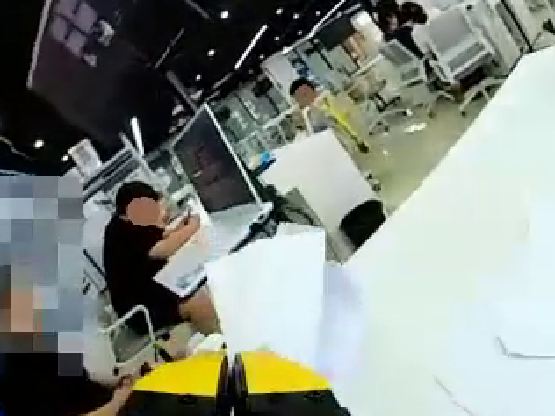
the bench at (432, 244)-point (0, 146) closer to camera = The bench at (432, 244)
